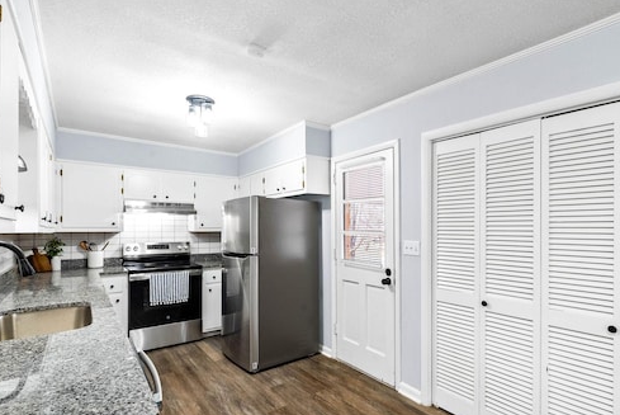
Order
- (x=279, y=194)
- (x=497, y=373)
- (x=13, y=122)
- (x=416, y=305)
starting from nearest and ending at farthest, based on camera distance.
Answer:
(x=13, y=122)
(x=497, y=373)
(x=416, y=305)
(x=279, y=194)

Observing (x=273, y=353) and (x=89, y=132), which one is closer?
(x=273, y=353)

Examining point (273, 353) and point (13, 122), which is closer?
point (13, 122)

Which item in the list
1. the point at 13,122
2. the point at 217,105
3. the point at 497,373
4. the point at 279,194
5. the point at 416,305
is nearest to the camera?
the point at 13,122

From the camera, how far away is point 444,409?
7.64 feet

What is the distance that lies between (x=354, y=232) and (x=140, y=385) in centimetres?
245

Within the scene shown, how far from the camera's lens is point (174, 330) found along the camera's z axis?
13.0ft

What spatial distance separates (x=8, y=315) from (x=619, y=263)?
312 centimetres

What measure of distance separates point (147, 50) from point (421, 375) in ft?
9.28

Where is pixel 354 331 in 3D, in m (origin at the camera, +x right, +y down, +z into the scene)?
(0.43, 1.19, 3.19)

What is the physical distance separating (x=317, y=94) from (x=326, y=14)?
1.01m

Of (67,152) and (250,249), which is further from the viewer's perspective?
(67,152)

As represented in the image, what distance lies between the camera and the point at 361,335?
3.09 m

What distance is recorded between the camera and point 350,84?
2.58 metres

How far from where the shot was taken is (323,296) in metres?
3.62

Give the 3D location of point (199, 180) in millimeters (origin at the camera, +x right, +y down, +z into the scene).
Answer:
(-1367, -321, 4597)

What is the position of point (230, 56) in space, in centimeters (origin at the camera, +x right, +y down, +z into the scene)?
(-47, -91, 222)

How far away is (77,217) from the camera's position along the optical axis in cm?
395

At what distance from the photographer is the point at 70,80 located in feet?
8.82

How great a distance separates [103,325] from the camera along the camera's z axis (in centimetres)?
164

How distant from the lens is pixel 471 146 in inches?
89.3

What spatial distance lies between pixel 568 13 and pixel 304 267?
9.22 feet

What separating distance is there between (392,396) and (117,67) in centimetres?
305
